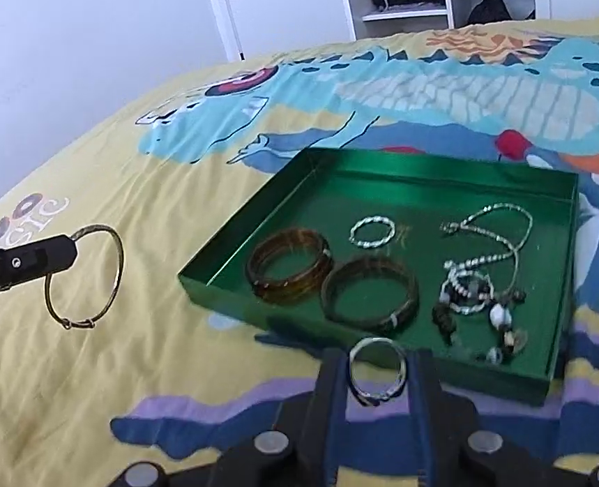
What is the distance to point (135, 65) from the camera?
2.02 metres

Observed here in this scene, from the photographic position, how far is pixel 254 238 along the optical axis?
423mm

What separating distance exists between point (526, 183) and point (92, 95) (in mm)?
2060

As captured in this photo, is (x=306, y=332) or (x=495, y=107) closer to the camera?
(x=306, y=332)

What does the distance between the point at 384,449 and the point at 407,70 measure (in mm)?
670

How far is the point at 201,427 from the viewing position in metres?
0.28

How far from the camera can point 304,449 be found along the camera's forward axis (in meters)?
0.08

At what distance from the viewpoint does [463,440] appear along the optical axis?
0.239 ft

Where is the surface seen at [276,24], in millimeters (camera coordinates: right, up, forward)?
(-177, 1258, 2248)

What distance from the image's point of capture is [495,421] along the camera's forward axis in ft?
0.70

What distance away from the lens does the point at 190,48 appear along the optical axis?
2.31 m

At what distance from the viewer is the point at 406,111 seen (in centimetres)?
55.9

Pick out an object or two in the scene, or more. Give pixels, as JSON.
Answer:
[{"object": "small silver ring-like bracelet", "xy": [378, 370]}, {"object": "small white bead bracelet", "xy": [370, 231]}]

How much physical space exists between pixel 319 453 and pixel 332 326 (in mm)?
199

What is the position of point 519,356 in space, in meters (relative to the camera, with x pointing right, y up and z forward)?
(0.138, -0.073, 0.240)

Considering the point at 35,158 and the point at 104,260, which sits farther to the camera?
the point at 35,158

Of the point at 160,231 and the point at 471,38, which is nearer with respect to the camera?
the point at 160,231

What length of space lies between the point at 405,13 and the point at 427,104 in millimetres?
1143
